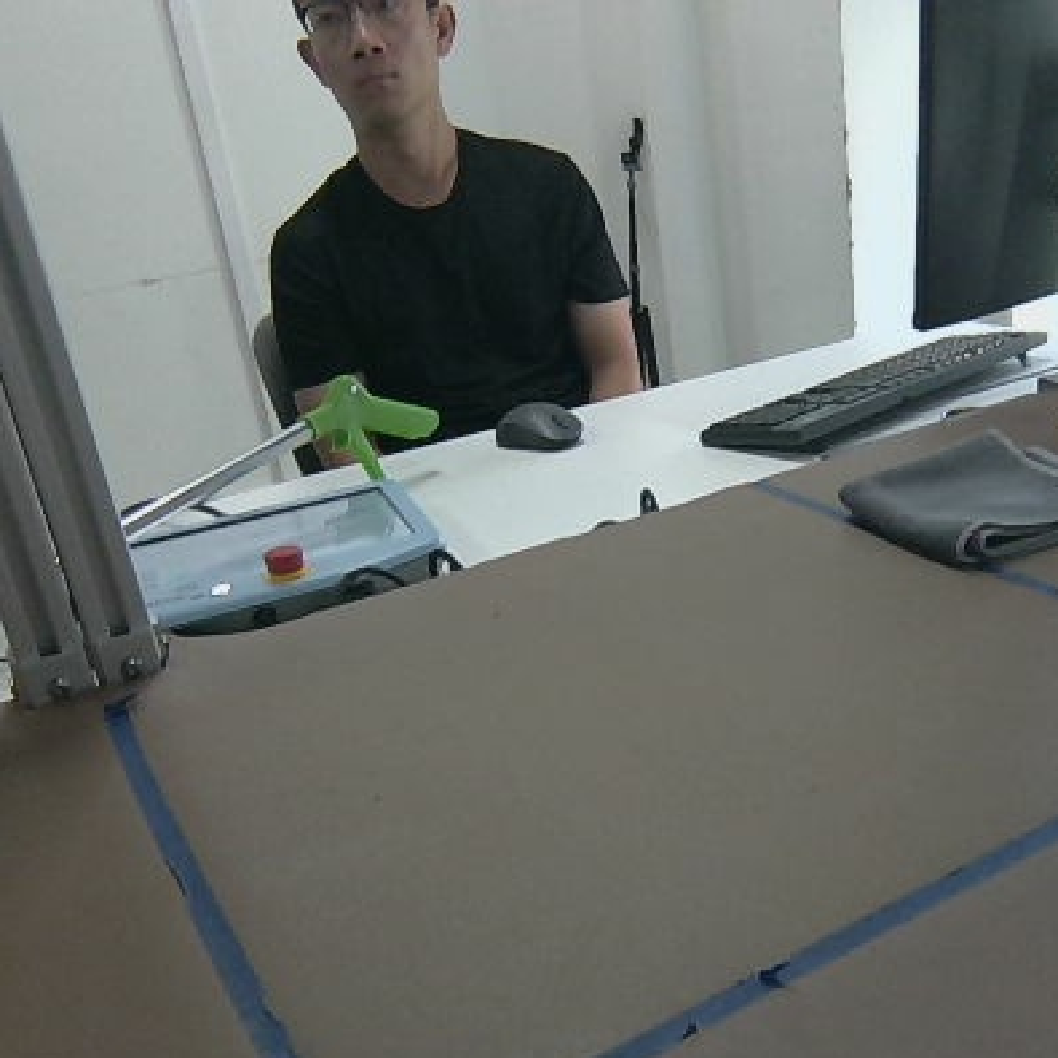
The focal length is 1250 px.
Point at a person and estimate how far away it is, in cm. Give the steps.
Position in the image: (440, 271)
Endpoints: (275, 235), (587, 185)
Span in pixels = √((587 - 275)² + (235 - 185)²) = 316 px
True span ≈ 42.8 cm
Depth = focal length · true span / span in pixels = 1250 · 42.8 / 316 = 169.3 cm
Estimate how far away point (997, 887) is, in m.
0.39
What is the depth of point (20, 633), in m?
0.58
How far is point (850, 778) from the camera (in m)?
0.46
